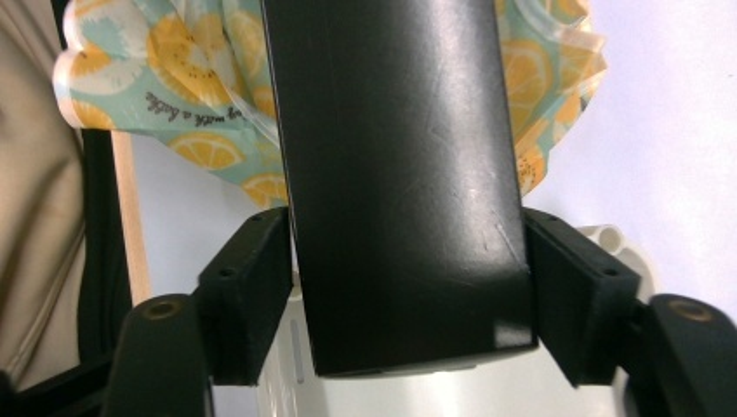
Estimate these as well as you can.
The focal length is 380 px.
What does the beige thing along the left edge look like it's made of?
Fabric
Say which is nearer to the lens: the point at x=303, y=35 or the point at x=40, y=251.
the point at x=303, y=35
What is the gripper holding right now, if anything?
It is holding a shiny black rectangular object, like a box.
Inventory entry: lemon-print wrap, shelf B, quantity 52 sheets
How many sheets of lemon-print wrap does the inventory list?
52 sheets
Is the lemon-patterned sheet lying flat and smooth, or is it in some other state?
It is crumpled and wrinkled.
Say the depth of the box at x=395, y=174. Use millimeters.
approx. 81 mm
